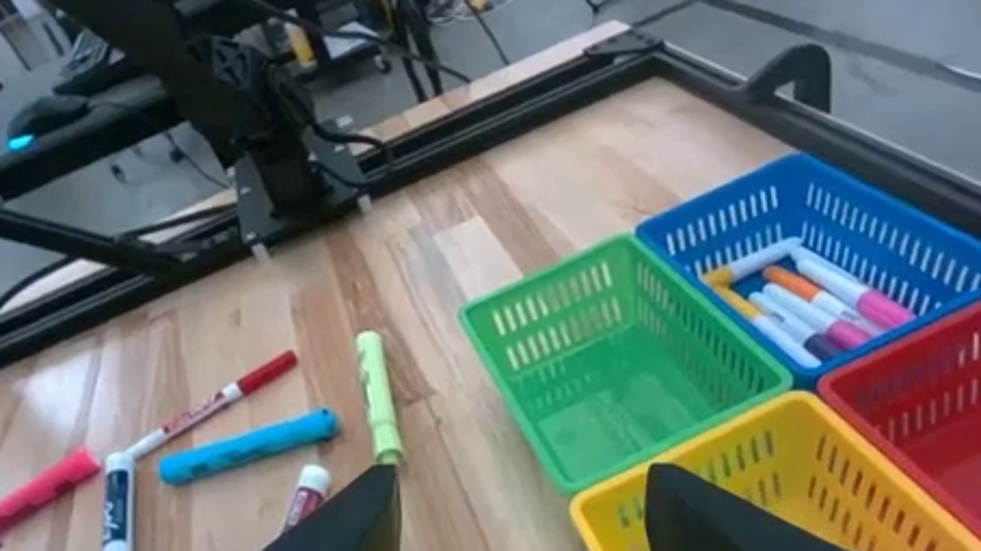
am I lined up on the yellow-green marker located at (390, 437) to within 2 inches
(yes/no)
no

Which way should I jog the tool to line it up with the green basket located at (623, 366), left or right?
right

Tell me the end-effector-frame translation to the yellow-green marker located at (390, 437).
left by 2.0 inches; down by 5.0 inches; forward by 10.7 inches

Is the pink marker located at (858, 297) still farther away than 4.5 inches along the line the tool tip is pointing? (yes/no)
yes

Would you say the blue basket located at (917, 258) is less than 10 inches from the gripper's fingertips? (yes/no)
no

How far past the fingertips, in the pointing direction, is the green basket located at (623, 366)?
11.4 inches

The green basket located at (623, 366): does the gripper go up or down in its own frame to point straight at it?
down

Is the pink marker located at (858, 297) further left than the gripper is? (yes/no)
no

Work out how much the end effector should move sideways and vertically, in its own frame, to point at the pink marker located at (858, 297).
right by 7.9 inches; down by 1.5 inches

